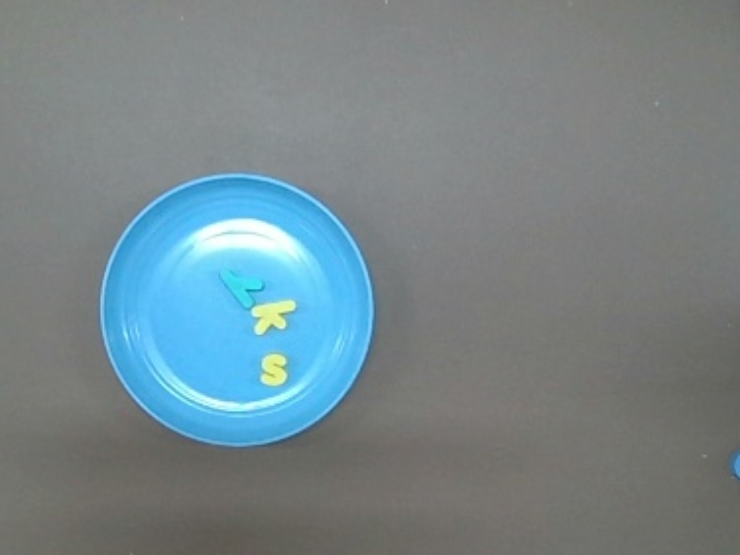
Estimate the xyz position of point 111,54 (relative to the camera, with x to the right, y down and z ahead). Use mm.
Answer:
(-190, -163, 555)

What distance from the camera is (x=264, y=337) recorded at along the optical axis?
56.5cm

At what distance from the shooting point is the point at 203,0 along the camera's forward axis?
0.562 m

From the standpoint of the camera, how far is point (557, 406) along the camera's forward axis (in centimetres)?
60.2

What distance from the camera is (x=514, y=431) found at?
59.8cm

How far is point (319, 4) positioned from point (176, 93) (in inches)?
4.86

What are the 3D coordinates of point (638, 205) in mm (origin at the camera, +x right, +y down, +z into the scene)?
(203, -53, 605)

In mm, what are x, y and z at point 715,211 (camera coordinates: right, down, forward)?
(263, -49, 612)

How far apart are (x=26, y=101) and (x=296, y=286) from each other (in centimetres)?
24.0

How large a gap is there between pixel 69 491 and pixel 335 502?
0.674ft

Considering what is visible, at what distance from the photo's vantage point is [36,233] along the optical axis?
551 millimetres

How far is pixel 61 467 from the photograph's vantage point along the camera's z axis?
1.827 ft

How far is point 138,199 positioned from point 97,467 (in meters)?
0.206

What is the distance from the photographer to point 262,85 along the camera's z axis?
0.569 metres

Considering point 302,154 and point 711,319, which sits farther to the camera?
point 711,319

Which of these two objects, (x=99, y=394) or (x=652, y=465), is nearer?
(x=99, y=394)

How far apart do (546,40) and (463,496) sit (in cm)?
35.2

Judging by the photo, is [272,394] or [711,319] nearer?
[272,394]

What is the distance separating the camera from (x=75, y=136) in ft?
1.815

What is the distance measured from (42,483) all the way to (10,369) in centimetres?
9.1

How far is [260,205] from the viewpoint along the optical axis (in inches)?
22.03
